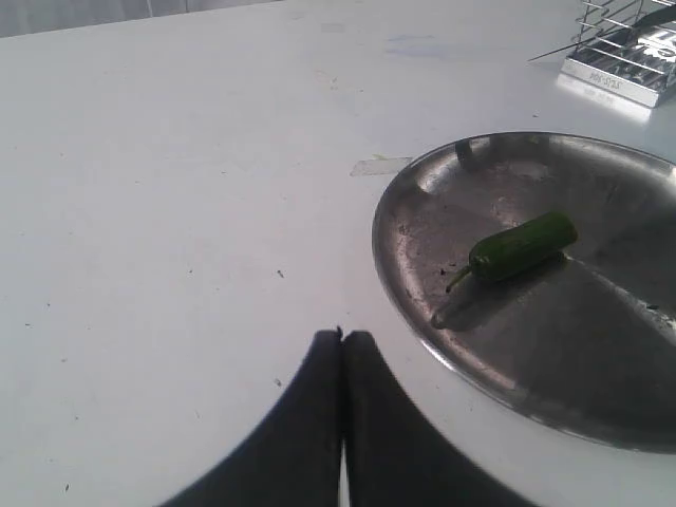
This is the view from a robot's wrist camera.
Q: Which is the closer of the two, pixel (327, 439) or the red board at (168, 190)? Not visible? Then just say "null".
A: null
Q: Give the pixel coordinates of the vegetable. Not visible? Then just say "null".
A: (518, 246)
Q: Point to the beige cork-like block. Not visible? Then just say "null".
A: null
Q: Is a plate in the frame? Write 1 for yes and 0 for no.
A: 1
